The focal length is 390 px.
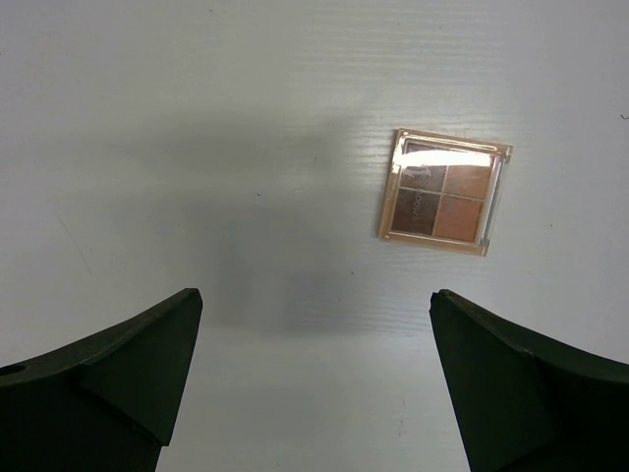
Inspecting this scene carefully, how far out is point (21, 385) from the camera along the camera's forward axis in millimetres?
61

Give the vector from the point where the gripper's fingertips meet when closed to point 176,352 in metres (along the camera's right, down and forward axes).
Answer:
(-0.044, 0.014, -0.025)

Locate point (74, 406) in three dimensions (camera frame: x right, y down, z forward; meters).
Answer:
(-0.047, 0.031, 0.073)

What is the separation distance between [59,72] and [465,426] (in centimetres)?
27.8

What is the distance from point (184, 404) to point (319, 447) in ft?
0.34

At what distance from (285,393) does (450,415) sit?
11.8 centimetres

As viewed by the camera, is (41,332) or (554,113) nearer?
(554,113)

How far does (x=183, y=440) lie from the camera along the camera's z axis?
282mm

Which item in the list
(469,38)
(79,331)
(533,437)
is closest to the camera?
(533,437)

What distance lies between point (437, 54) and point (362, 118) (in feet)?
0.18

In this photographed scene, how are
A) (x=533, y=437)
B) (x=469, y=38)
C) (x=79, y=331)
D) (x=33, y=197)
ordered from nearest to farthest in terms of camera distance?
(x=533, y=437)
(x=469, y=38)
(x=33, y=197)
(x=79, y=331)

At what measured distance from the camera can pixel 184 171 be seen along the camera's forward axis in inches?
9.43

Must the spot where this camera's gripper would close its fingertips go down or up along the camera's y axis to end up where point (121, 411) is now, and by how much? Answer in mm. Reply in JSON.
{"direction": "down", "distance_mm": 18}

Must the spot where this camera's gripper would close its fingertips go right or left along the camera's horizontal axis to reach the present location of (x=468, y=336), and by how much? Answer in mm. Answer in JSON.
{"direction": "right", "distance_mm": 46}

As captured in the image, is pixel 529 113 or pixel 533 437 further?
pixel 529 113

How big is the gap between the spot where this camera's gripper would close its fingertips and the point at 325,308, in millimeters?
111

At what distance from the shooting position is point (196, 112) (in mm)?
232

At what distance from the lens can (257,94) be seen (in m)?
0.23

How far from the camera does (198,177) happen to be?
0.24m

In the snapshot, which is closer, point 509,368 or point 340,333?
point 509,368

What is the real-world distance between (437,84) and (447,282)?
0.12 meters

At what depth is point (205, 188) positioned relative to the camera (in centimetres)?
24.1

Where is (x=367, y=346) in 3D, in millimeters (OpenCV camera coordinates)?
(31, 72, 262)

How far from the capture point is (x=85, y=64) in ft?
0.74

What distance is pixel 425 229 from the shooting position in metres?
0.24

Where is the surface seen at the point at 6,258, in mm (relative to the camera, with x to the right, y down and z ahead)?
(-210, 12, 254)

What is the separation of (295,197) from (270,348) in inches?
4.13
